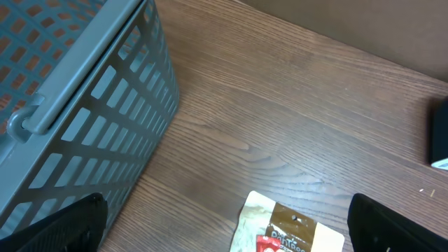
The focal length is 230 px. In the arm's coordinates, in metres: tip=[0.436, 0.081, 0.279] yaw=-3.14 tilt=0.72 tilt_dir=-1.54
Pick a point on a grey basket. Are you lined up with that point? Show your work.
Grey basket: at (85, 92)
Going straight down, the gripper lands at: (227, 193)
Gap right in the picture ≈ -0.099 m
Gap up in the picture ≈ 0.071 m
Picture right, in the arm's axes = (cos(yaw), sin(yaw)) = (cos(-3.14), sin(-3.14)) = (-1.000, -0.002)
Picture up, in the arm's axes = (-sin(yaw), cos(yaw)) = (0.002, -1.000)
Move = gap right × picture right + gap up × picture up = -0.099 × (-1.000, -0.002) + 0.071 × (0.002, -1.000) = (0.099, -0.071) m
Target = tip + move = (0.436, 0.081) + (0.099, -0.071) = (0.535, 0.010) m
Length of the move = √(0.099² + (-0.071)²) = 0.122 m
Lined up (within 0.02 m)? 0.122 ≥ 0.02, so no
